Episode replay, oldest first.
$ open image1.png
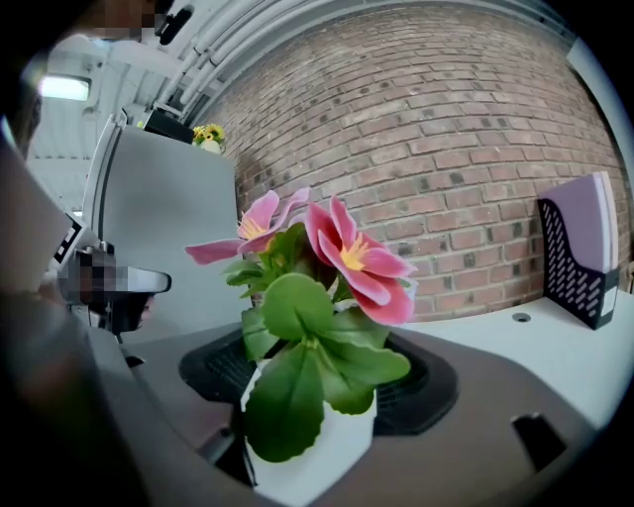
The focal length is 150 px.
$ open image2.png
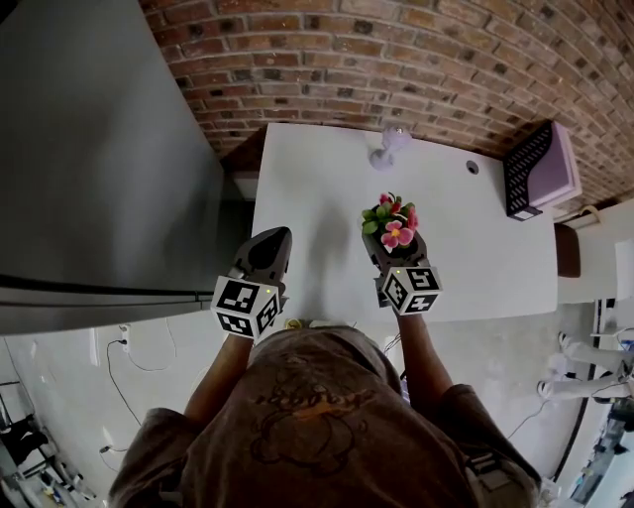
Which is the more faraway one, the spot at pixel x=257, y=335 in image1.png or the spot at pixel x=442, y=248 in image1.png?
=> The spot at pixel x=442, y=248 in image1.png.
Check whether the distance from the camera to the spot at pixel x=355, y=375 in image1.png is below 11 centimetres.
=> Yes.
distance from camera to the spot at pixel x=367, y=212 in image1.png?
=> 44 centimetres.
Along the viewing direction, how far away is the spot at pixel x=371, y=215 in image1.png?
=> 43 centimetres.
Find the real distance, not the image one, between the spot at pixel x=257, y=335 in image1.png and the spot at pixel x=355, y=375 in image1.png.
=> 6 centimetres.
